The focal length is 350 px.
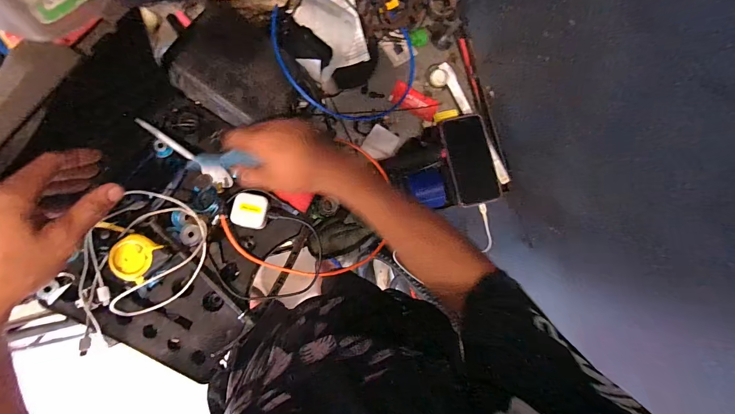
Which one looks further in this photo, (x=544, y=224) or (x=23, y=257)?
(x=544, y=224)

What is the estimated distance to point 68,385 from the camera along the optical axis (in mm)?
1204

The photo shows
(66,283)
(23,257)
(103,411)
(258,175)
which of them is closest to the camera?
(23,257)

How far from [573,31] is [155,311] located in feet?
2.13

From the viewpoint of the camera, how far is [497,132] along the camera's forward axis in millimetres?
607

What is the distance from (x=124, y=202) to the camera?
47.1cm

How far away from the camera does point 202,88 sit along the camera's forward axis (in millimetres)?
446

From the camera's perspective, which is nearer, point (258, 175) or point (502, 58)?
point (258, 175)

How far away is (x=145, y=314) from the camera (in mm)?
468

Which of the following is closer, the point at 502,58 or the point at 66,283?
the point at 66,283

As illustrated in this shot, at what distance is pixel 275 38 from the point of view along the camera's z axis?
1.579ft

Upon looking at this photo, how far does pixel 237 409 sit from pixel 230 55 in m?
0.43

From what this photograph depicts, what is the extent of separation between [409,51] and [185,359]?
587 mm

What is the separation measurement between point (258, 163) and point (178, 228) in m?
0.19

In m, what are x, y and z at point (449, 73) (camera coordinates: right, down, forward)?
(0.144, -0.234, 0.605)

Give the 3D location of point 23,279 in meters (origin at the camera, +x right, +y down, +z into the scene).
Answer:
(-0.264, 0.055, 0.264)

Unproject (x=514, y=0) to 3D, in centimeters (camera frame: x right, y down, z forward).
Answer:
(21.3, -29.9, 50.1)

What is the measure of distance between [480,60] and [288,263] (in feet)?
1.52

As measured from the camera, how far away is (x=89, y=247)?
44.8 centimetres

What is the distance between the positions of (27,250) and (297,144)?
241mm

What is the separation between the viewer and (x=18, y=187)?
26.6 centimetres

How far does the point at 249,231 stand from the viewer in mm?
508

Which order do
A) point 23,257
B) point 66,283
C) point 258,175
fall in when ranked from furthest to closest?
point 66,283, point 258,175, point 23,257
